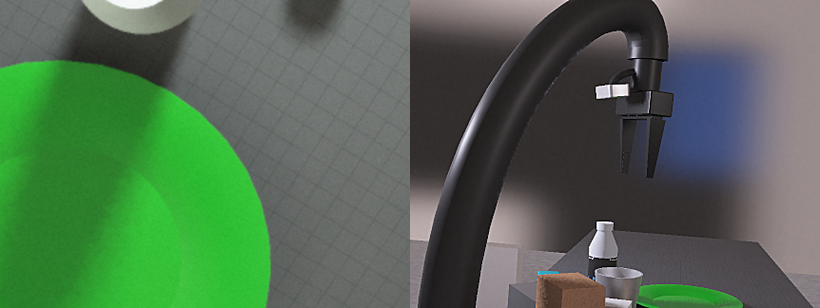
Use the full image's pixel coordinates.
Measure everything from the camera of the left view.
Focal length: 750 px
What's the distance between the plate at (71, 255) and the spot at pixel (249, 61)?
Answer:
approx. 137 mm
dist the spot at pixel (83, 227) to the spot at pixel (309, 299)?
Answer:
approx. 126 mm
distance from camera to the plate at (71, 255)?
Answer:
approx. 393 mm
Give me the range from the camera to the spot at pixel (249, 61).
Answer:
approx. 376 mm
From the camera, how far is the spot at pixel (158, 281)?
Answer:
approx. 397 mm
What's the distance from my viewpoint to the spot at pixel (54, 249)?
Answer:
approx. 392 mm
Estimate the distance that separates the spot at pixel (263, 118) and the spot at pixel (141, 74).
Answer:
approx. 67 mm
How far is the spot at pixel (83, 227) from me, looking through this camera?
Answer:
approx. 389 mm
